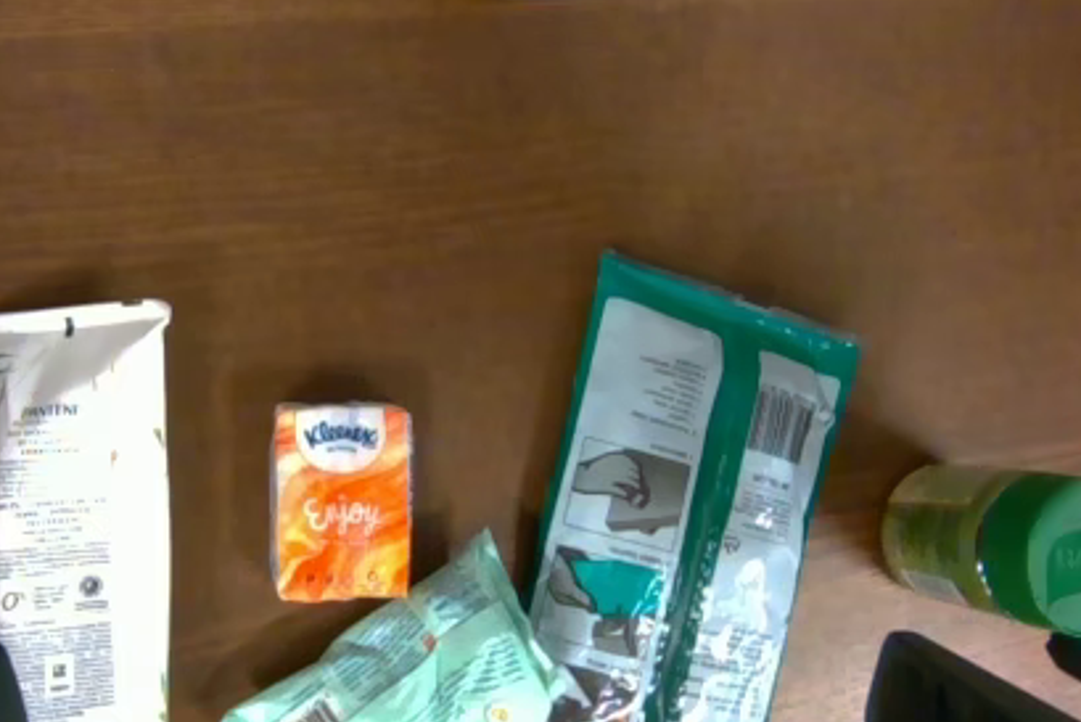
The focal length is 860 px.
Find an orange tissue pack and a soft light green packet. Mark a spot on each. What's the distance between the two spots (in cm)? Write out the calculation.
Orange tissue pack: at (339, 442), depth ≈ 33.4 cm
Soft light green packet: at (429, 688), depth ≈ 33.1 cm
Offset in the image plane ≈ 10.1 cm
Depth offset = 33.4 - 33.1 = 0.3 cm
Distance = √(offset in the image plane² + depth offset²) = √(10.1² + 0.3²) = 10.1 cm
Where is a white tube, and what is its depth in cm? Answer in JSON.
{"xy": [75, 363], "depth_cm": 31.0}
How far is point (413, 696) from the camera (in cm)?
33.0
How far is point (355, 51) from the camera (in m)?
0.369
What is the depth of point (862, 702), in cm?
42.2
